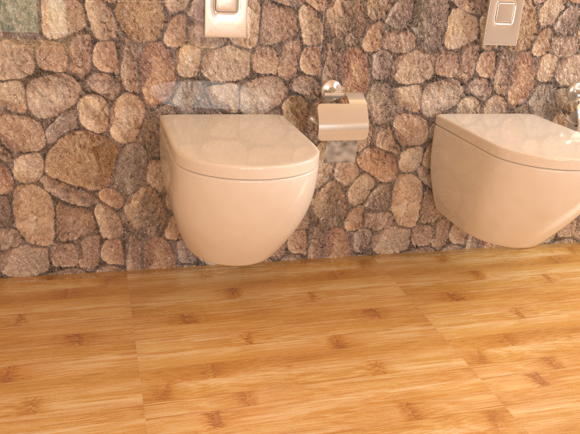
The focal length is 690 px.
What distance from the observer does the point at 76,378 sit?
5.39 ft

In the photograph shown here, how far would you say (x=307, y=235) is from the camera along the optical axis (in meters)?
2.27

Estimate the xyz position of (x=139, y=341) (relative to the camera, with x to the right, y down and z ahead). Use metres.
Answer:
(-0.39, 0.33, 1.81)

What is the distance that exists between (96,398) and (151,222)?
26.2 inches

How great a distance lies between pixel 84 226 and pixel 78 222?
0.07 ft

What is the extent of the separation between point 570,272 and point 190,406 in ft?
4.80

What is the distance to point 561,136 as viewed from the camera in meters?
2.05

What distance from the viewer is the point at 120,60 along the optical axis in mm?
1906

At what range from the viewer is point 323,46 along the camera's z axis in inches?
80.5

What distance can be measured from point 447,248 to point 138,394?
1276mm

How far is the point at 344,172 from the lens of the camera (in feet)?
7.29

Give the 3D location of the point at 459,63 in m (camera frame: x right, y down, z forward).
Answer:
(0.54, -0.49, 2.19)

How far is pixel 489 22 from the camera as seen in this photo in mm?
2147

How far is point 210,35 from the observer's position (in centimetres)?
193

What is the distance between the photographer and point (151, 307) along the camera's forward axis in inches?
77.8

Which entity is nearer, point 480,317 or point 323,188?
point 480,317

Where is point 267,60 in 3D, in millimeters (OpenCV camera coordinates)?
(-67, -459, 2015)

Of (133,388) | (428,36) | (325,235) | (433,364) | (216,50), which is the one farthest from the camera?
(325,235)

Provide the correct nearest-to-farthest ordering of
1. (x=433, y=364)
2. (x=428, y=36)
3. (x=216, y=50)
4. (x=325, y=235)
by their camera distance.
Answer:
(x=433, y=364)
(x=216, y=50)
(x=428, y=36)
(x=325, y=235)

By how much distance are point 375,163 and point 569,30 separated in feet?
2.52

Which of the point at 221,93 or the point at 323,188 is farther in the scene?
the point at 323,188

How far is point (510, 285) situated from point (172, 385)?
1.19m

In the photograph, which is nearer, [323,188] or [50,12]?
[50,12]
